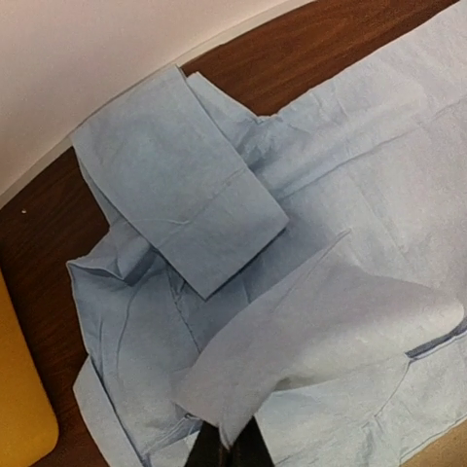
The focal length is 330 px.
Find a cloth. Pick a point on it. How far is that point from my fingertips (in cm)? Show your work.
Where the fingertips would meet: pixel (230, 413), depth ~ 9.3 cm
Cloth: pixel (189, 192), depth ~ 27.0 cm
Ahead = object depth - fingertip depth = 27.0 - 9.3 = 17.7 cm
Right of the fingertips ~ -3.2 cm
Down from the fingertips ~ -9.6 cm
Distance = sqrt(ahead**2 + right**2 + down**2) = sqrt(17.7**2 + (-3.2)**2 + (-9.6)**2) = 20.4 cm
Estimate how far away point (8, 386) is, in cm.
24.5
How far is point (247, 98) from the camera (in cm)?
31.8
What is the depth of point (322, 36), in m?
0.317
